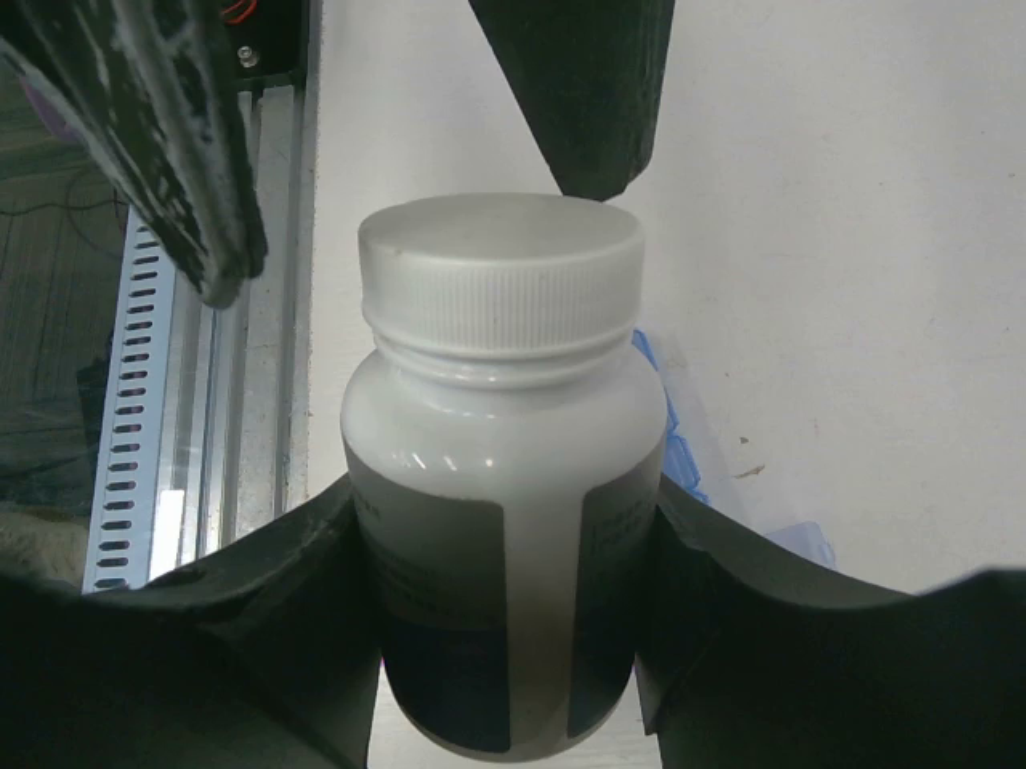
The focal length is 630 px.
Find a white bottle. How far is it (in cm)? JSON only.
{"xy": [504, 415], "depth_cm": 8.4}
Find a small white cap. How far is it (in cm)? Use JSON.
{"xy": [472, 276], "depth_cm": 7.5}
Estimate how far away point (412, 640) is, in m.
0.10
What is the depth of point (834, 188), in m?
0.35
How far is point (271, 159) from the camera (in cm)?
39.9
